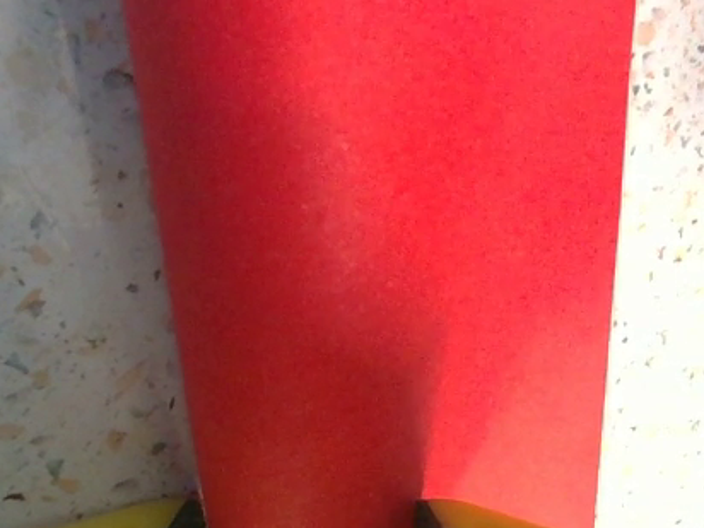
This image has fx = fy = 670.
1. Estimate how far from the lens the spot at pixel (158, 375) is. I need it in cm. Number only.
8.1
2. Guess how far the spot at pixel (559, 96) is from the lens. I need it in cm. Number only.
9.8
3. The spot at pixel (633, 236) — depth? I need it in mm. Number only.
128
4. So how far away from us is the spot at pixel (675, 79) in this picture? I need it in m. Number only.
0.122
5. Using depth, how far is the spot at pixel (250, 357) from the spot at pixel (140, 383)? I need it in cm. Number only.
1.6
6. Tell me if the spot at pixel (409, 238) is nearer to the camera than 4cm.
Nope.
